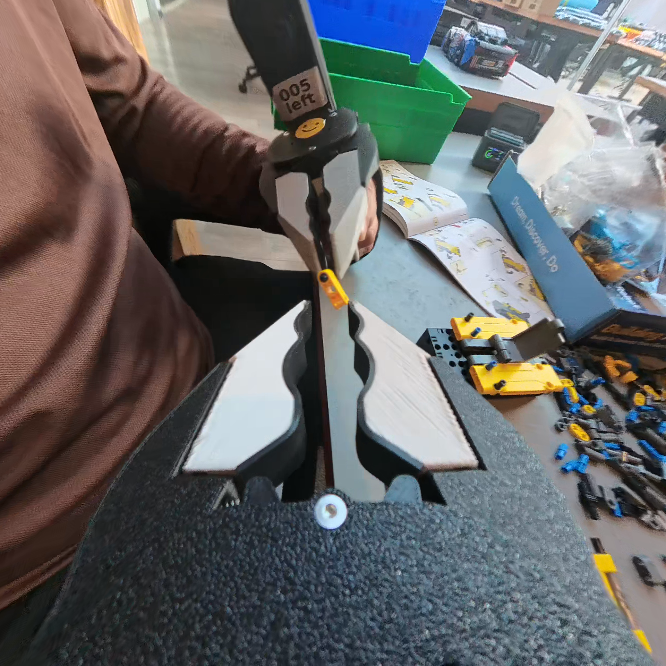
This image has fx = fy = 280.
Which is the more faraway one, point (x=280, y=161) or point (x=413, y=367)? Answer: Point (x=280, y=161)
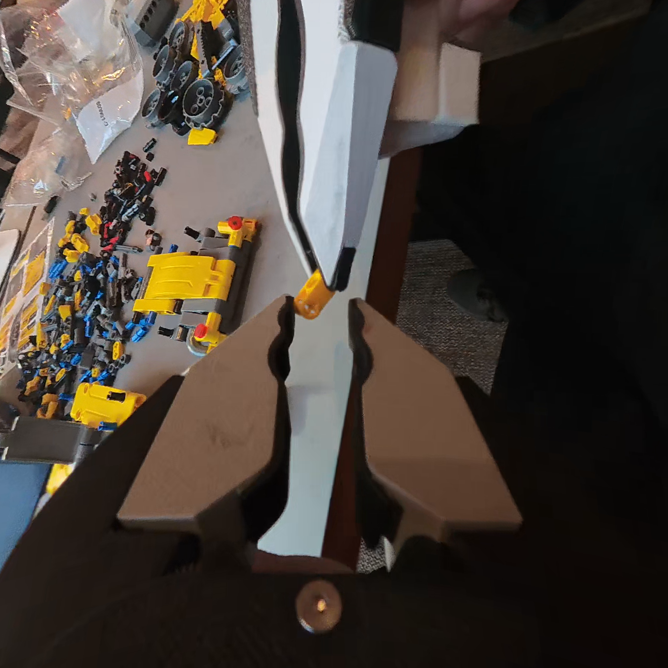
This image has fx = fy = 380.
Which is the more faraway one, point (x=436, y=343) or point (x=45, y=602)? Answer: Point (x=436, y=343)
